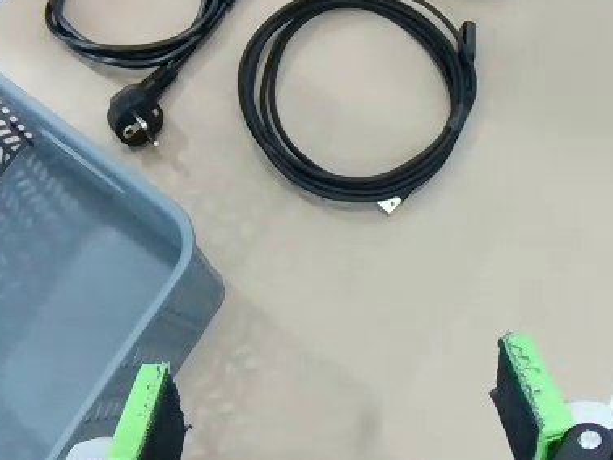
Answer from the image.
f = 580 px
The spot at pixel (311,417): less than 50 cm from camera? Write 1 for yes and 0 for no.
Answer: 1
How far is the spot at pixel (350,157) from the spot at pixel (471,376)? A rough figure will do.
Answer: About 17 cm.
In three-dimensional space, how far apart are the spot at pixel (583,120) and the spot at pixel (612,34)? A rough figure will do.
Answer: About 9 cm.
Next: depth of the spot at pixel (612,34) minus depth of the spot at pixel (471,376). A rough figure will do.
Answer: About 6 cm.
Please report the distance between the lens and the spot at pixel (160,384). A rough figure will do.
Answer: About 12 cm.
